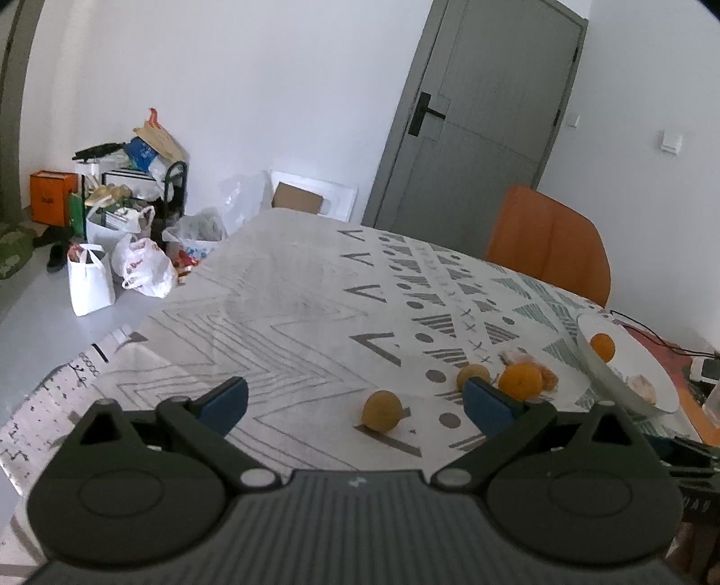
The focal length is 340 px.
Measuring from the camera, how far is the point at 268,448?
0.17 m

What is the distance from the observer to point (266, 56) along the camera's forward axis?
1278mm

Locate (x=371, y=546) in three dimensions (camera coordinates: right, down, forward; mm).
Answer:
(2, 38, 42)

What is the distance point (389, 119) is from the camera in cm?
147.5

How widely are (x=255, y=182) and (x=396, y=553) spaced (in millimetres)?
1614

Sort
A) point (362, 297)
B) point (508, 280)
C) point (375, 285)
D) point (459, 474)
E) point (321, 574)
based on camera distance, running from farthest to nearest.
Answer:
point (508, 280) > point (375, 285) > point (362, 297) > point (459, 474) > point (321, 574)

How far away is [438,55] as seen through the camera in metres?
1.28

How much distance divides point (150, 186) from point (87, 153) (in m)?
0.49

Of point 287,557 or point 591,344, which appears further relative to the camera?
point 591,344

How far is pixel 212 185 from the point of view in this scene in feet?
5.25

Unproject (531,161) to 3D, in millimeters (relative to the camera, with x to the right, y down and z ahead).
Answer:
(962, -771, 1558)

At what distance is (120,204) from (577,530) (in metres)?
1.80

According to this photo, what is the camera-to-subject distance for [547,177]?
1.53 metres

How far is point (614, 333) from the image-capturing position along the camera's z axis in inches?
15.91

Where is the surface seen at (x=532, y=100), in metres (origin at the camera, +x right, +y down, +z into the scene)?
(0.937, -1.075, 1.378)

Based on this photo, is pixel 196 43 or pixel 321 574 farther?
pixel 196 43

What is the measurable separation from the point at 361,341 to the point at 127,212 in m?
1.50

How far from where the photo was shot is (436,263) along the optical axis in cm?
48.7

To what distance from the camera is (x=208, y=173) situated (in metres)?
1.57

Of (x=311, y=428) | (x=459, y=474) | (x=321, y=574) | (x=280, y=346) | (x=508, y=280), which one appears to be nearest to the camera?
(x=321, y=574)

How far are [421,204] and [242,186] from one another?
0.91 m

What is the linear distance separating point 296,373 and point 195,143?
1734 millimetres

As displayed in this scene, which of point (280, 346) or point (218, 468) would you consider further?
point (280, 346)
